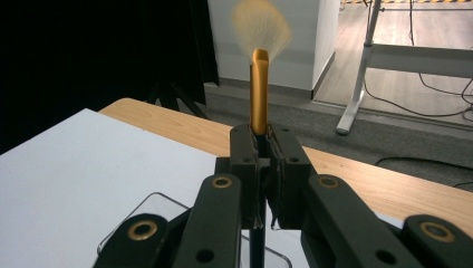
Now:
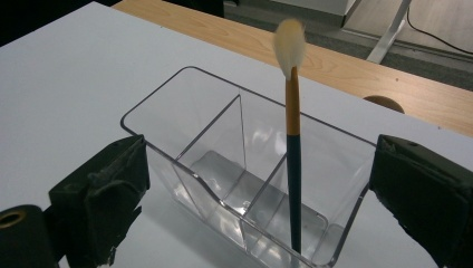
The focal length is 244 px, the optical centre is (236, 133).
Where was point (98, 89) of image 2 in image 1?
[83, 195]
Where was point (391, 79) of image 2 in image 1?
[336, 166]
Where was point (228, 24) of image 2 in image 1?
[201, 122]
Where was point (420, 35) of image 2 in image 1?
[379, 102]
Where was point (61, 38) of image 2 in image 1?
[54, 145]
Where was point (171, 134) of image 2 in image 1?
hidden
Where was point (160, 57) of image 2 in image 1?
[140, 159]
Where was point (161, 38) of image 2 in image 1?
[142, 141]
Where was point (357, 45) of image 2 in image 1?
[327, 114]
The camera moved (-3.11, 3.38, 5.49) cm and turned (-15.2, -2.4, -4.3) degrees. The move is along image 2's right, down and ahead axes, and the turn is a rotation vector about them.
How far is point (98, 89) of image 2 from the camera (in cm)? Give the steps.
Match in image 1: (83, 195)
Lens distortion: small
With the camera's turn undone = (83, 195) rotated by (15.2, 2.4, 4.3) degrees = (99, 118)
Disparity in y = 118 - 89 = 29 px
Pixels from centre = 118 - 133 = -15 px
Depth = (focal length * move down - pixels from centre * move ahead) / disparity = (244 * 3.38 - (-15) * 5.49) / 29 = (824.72 - (-82.35)) / 29 = 907.07 / 29 = 31.3 cm
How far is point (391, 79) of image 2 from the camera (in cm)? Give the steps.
Match in image 1: (336, 166)
Lens distortion: small
With the camera's turn undone = (336, 166) rotated by (15.2, 2.4, 4.3) degrees = (347, 109)
Disparity in x = 347 - 391 = -44 px
Pixels from centre = 347 - 236 = 111 px
Depth = (focal length * move right - pixels from centre * move ahead) / disparity = (244 * (-3.11) - 111 * 5.49) / (-44) = (-758.84 - 609.39) / (-44) = -1368.23 / (-44) = 31.1 cm
